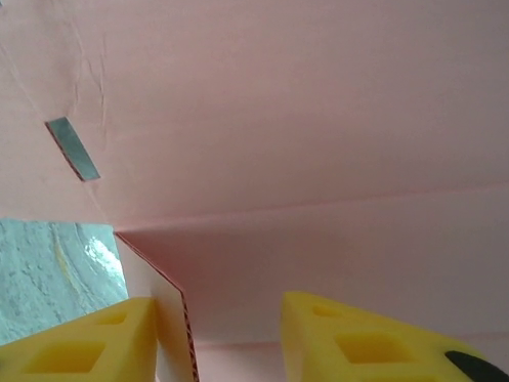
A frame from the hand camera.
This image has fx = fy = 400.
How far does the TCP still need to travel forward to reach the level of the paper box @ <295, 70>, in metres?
0.014 metres
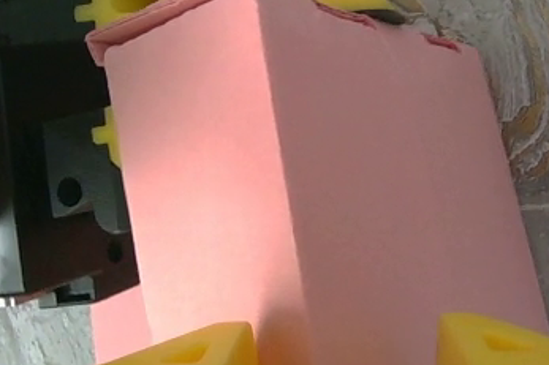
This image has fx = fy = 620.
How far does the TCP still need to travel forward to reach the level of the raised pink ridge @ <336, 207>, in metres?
0.015 metres
